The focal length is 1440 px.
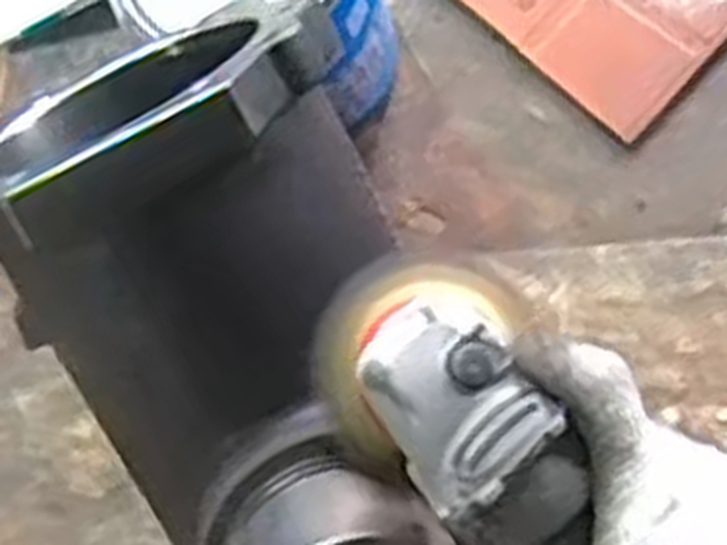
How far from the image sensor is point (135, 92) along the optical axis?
2.403 feet

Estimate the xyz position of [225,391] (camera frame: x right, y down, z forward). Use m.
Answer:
(-0.059, 0.051, 0.622)

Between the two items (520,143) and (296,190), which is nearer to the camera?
(296,190)

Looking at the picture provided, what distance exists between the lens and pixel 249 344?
607 mm

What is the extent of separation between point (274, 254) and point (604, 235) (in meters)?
0.414

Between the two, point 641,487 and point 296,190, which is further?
point 296,190

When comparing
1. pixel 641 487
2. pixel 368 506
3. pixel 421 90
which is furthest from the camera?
pixel 421 90

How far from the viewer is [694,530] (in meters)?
0.474

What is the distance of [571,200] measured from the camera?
96.9 centimetres

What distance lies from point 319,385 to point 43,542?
433 millimetres

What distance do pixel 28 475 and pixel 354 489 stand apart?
1.468 feet

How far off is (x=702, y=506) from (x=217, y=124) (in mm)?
239

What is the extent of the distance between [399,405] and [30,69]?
64.0cm

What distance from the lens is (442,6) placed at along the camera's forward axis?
3.373ft

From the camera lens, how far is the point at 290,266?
60.3cm

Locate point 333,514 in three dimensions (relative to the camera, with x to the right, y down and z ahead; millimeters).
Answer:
(-12, 100, 598)

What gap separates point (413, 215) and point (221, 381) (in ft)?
1.291

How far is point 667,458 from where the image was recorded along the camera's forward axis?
1.588 ft

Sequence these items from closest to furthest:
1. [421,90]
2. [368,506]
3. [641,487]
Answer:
[641,487]
[368,506]
[421,90]

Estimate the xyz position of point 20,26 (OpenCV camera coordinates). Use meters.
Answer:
(-0.254, -0.183, 1.064)

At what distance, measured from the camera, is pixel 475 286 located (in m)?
0.593

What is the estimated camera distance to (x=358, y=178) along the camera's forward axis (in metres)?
0.669

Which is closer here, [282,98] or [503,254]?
[282,98]
